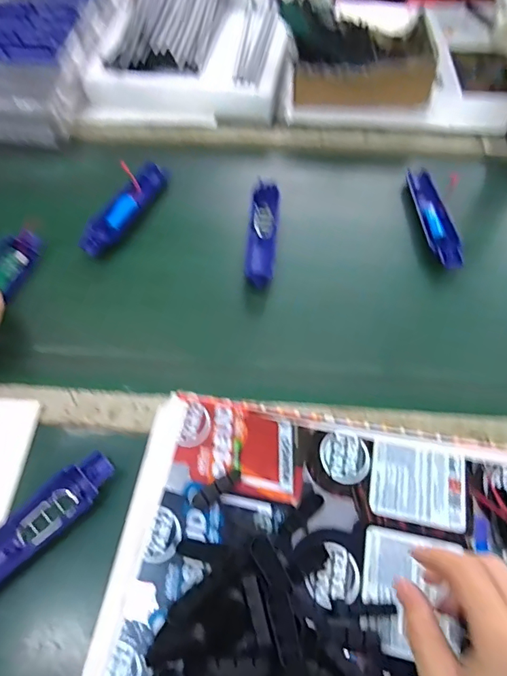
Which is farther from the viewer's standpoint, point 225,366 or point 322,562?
point 225,366

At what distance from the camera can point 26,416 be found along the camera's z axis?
43.5 cm

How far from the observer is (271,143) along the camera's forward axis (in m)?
0.692

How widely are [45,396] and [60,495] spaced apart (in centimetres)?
10.5

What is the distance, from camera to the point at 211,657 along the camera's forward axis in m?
0.310

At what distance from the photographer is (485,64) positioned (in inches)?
29.57

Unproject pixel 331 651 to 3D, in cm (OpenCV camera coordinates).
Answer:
(5.4, 21.5, 31.5)

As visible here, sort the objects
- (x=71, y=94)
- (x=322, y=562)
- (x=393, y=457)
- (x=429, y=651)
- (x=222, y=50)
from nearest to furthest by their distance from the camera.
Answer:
1. (x=429, y=651)
2. (x=322, y=562)
3. (x=393, y=457)
4. (x=71, y=94)
5. (x=222, y=50)

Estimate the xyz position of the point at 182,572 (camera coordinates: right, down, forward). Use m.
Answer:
(-0.056, 0.185, 0.362)

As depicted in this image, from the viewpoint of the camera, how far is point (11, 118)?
2.079 feet

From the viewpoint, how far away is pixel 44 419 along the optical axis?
0.439m

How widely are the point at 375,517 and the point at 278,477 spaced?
86 mm

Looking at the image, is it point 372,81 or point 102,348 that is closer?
point 102,348

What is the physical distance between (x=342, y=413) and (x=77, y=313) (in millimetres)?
300

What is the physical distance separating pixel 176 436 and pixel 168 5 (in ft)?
2.456

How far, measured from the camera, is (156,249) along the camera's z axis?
57.9cm

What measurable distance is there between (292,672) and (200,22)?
89.4cm

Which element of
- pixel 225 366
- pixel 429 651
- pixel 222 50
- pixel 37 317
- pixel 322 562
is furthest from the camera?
pixel 222 50

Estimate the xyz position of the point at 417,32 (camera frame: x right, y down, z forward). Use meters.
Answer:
(0.267, -0.498, 0.748)

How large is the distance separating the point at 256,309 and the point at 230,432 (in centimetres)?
16.8

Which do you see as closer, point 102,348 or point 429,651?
point 429,651

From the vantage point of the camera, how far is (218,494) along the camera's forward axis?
0.390 meters

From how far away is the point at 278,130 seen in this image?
682 mm
